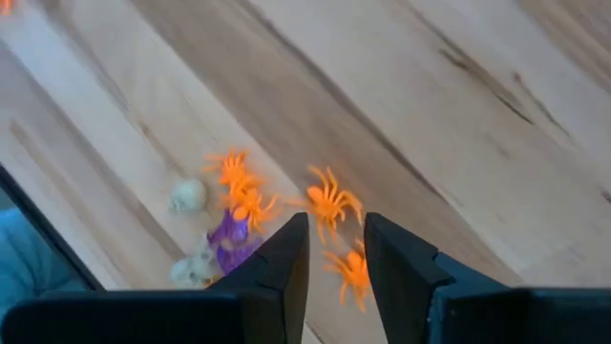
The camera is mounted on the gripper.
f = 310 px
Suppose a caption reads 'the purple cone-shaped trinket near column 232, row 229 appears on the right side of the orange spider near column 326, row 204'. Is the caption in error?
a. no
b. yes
b.
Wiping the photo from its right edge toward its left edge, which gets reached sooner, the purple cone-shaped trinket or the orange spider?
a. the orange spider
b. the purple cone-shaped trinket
a.
